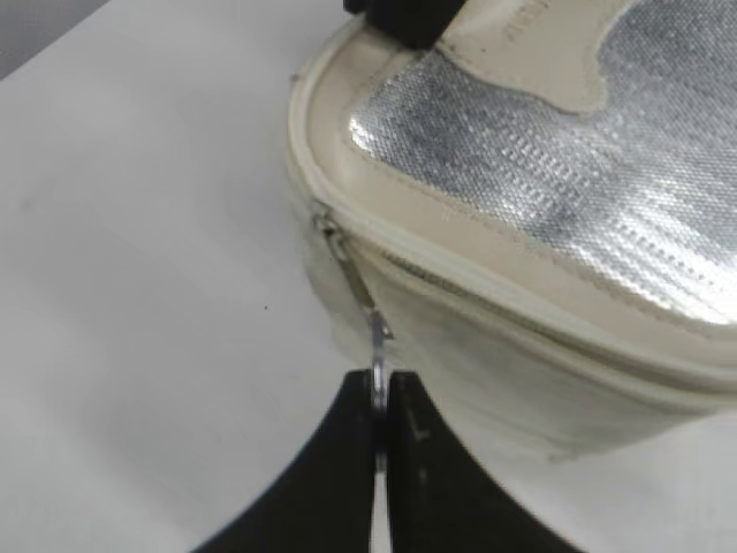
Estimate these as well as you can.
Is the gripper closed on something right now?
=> Yes, on a small pull tab.
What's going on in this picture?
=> Black gripper fingers are pinching the zipper pull of a cream and silver pouch lying on a pale surface.
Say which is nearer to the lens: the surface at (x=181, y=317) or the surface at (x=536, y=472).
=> the surface at (x=536, y=472)
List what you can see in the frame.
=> Cream pouch with silvery textured panel, zipper pull, black gripper fingers, pale surface.
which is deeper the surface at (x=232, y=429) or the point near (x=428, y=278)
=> the surface at (x=232, y=429)
